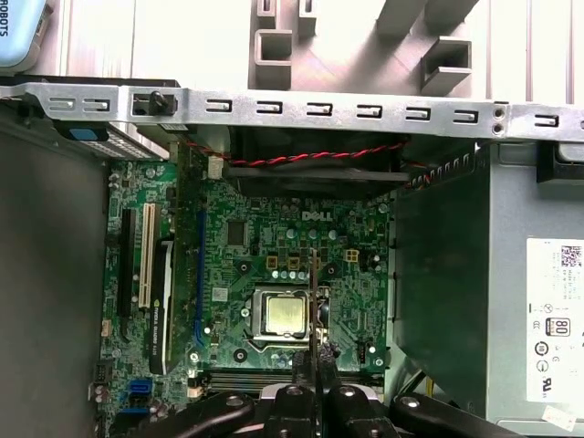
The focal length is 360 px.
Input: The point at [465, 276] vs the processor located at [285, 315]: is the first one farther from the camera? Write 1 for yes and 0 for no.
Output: 0
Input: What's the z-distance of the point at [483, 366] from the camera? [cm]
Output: The point at [483, 366] lies at roughly 17.4cm from the camera.
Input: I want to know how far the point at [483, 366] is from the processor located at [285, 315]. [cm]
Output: The segment joining the point at [483, 366] and the processor located at [285, 315] has a length of 16.4cm.
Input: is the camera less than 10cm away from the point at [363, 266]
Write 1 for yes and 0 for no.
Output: 0
